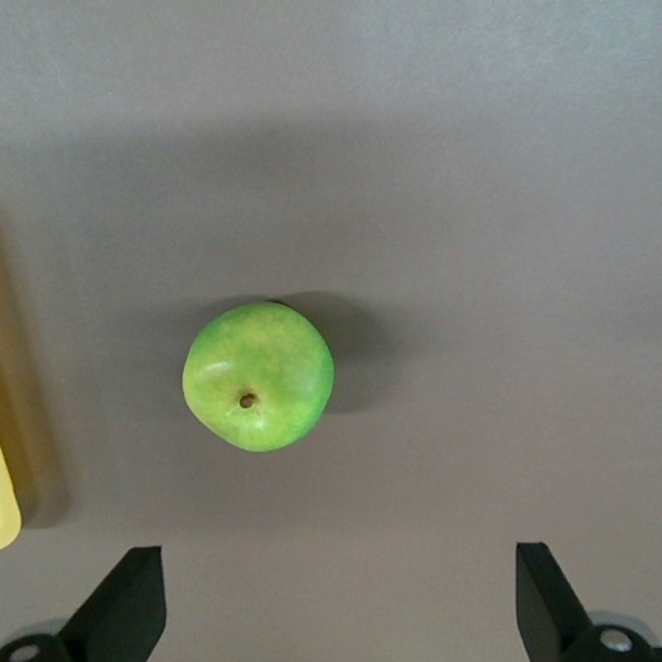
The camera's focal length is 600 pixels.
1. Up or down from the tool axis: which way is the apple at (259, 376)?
Up.
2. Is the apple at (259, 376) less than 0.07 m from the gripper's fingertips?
No.
